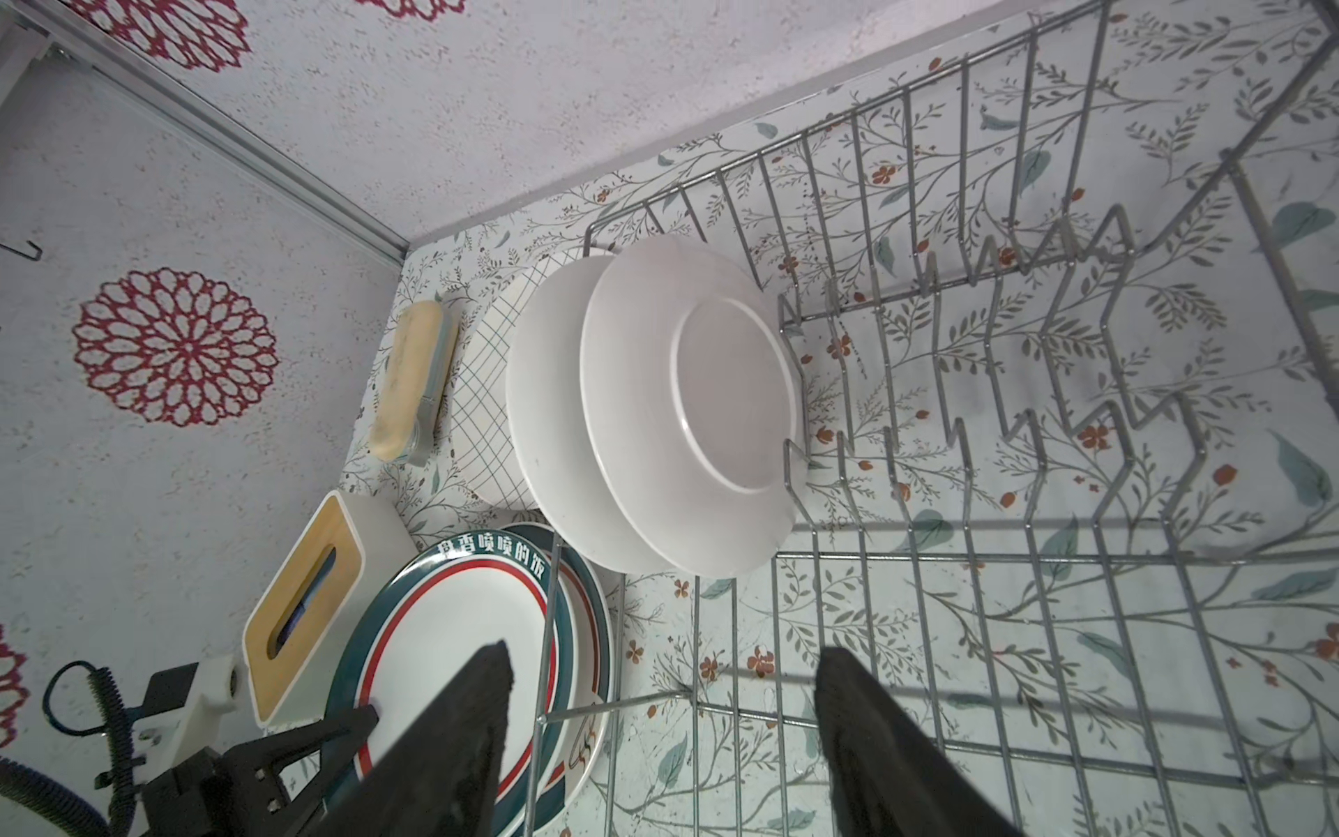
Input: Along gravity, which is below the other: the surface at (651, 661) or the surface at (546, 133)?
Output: surface at (651, 661)
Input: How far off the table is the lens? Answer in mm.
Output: 312
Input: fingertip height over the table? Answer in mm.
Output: 219
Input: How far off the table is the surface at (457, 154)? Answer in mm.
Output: 63
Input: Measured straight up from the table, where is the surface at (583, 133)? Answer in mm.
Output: 20
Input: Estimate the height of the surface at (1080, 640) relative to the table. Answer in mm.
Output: 0
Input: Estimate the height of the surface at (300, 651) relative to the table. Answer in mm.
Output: 58
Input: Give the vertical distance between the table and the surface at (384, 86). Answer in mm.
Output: 156
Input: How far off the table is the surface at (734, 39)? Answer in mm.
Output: 38
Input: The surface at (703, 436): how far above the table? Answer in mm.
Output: 119
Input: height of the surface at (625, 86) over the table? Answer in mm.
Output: 44
